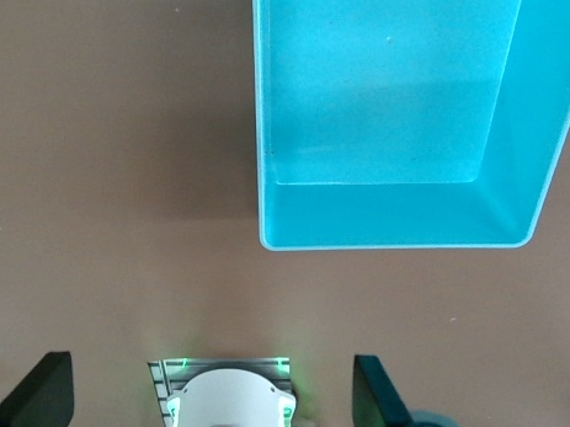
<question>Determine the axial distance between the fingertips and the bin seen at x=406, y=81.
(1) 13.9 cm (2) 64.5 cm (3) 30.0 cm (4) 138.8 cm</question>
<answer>3</answer>
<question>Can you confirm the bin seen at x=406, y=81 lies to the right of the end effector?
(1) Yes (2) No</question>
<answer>1</answer>
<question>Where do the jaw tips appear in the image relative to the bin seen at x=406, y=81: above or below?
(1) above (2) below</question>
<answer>2</answer>
